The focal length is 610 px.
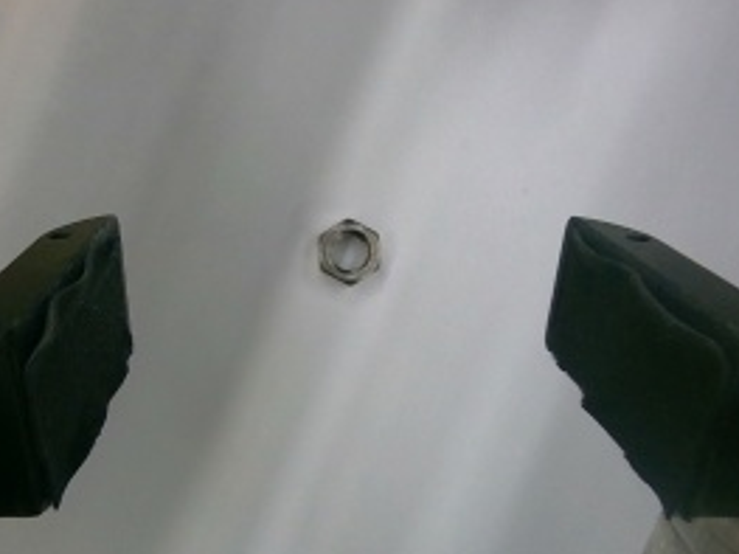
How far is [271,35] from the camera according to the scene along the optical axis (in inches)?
8.68

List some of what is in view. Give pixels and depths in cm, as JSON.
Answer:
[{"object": "nut", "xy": [349, 248], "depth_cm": 22.0}]

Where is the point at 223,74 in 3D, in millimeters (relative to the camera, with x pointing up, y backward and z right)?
(74, -218, -54)

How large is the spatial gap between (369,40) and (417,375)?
12.3cm

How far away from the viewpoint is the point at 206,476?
214 millimetres

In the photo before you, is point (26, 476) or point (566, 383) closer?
point (26, 476)

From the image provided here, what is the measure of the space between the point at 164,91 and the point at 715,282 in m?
0.190

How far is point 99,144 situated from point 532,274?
16.4cm

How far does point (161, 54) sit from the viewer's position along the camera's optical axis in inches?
8.52

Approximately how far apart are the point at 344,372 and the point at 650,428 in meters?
0.140

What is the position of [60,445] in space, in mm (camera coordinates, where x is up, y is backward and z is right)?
(-23, -77, -41)

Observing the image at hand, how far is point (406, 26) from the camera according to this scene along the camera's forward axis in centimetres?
22.5

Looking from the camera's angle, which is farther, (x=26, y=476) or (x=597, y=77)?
(x=597, y=77)

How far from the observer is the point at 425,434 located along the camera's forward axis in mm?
222

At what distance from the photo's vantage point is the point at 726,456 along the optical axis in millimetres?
81

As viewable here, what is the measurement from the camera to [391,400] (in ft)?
0.726

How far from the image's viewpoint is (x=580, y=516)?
226 mm
